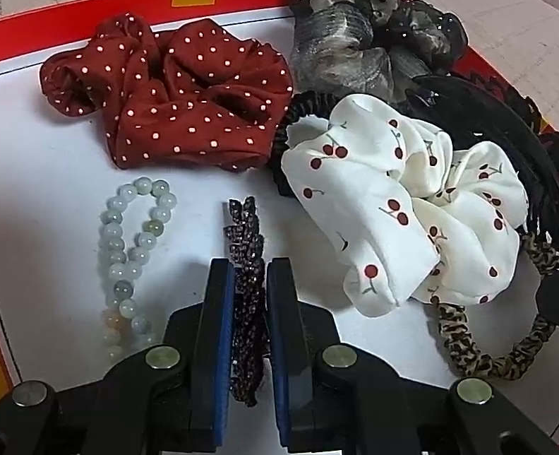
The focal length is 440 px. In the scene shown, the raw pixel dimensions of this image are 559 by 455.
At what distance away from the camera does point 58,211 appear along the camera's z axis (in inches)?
5.27

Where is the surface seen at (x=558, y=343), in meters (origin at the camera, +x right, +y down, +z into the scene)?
(0.126, 0.057, 0.162)

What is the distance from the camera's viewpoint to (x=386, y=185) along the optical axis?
11.7 cm

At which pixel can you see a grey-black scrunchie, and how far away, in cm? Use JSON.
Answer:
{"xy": [353, 26], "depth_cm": 17.9}

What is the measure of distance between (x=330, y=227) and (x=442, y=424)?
63 mm

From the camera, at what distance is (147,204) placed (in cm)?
14.1

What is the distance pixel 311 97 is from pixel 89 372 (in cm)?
14.1

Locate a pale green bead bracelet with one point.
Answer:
[134, 252]

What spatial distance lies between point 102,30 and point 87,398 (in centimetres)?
13.8

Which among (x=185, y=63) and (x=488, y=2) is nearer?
(x=185, y=63)

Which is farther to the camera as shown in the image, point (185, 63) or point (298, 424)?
point (185, 63)

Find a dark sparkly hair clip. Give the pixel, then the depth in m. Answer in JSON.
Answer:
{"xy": [245, 234], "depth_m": 0.140}

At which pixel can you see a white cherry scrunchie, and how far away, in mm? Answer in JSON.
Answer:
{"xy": [404, 202], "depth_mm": 115}

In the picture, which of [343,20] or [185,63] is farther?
[343,20]

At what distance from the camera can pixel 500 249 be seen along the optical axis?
130 mm

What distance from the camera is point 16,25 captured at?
143 millimetres

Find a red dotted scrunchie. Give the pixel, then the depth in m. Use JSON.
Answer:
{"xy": [170, 93], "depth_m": 0.145}

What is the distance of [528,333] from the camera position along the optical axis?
0.158 metres

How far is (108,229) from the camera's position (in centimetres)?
13.1

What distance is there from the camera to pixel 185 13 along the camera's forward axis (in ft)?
0.631

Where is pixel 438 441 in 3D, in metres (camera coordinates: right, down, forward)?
(0.031, 0.043, 0.073)

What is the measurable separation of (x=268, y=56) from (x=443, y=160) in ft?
0.258
